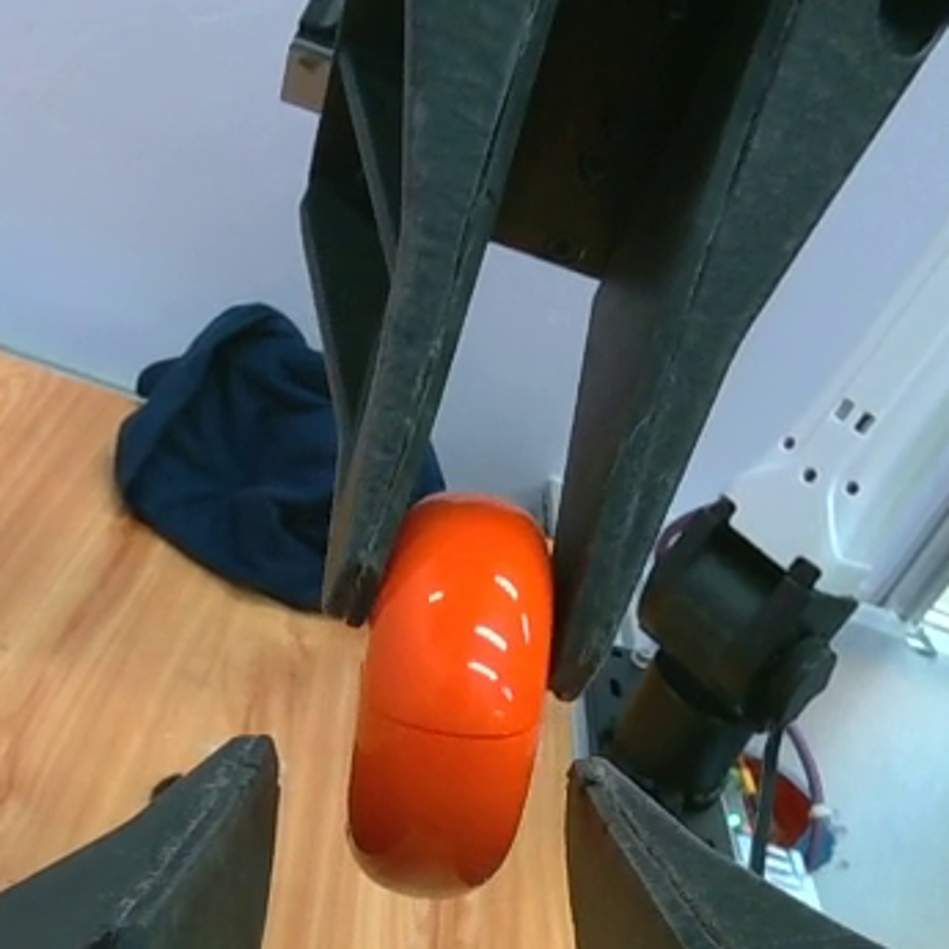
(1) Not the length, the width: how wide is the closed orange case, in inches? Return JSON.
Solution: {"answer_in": 0.8}
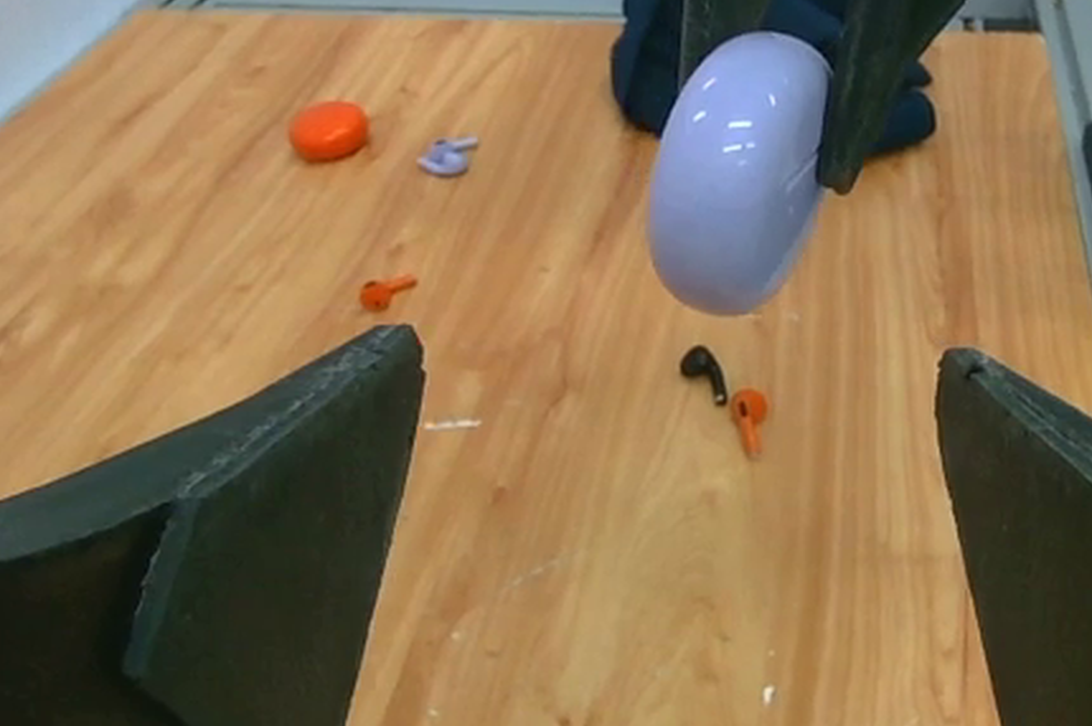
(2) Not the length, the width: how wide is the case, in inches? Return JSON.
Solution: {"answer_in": 1.1}
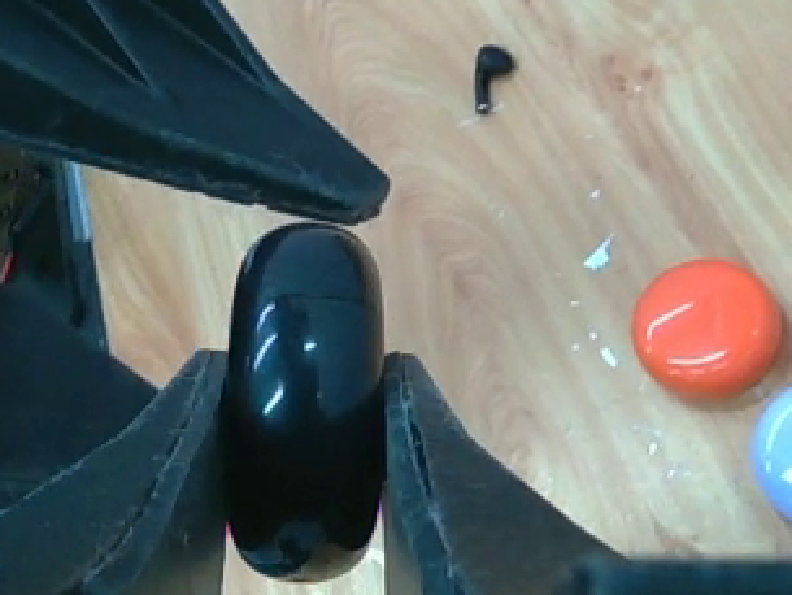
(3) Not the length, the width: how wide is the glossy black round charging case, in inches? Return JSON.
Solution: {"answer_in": 0.8}
